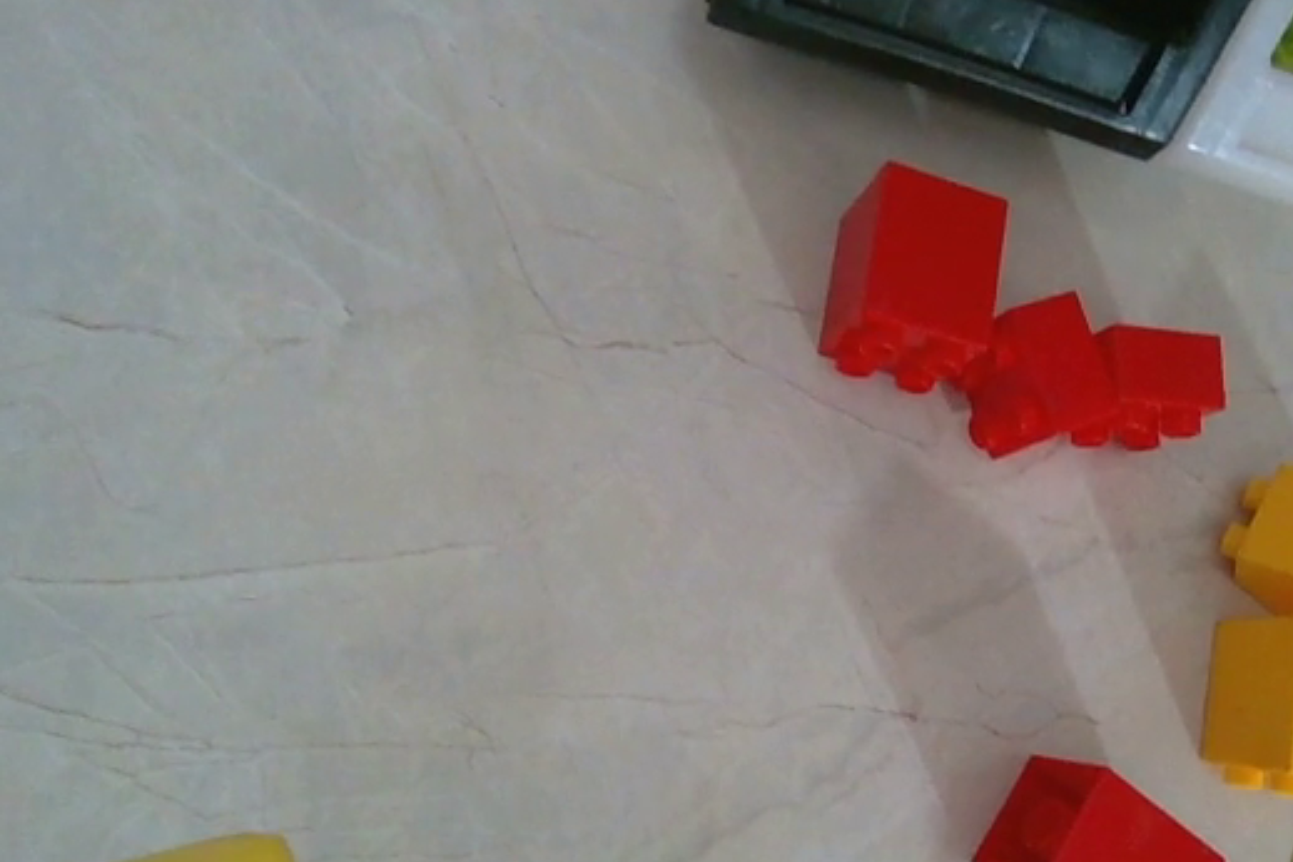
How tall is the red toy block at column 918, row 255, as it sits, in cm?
Its top is 3.2 cm up.
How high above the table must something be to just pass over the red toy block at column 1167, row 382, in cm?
It reaches 3.2 cm.
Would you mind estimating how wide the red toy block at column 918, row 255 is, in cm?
About 4.1 cm.
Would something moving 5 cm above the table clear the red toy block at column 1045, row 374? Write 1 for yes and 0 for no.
1
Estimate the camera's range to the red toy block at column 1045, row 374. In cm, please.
Estimated at 22.7 cm.
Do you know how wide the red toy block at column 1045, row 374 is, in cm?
3.3 cm or so.
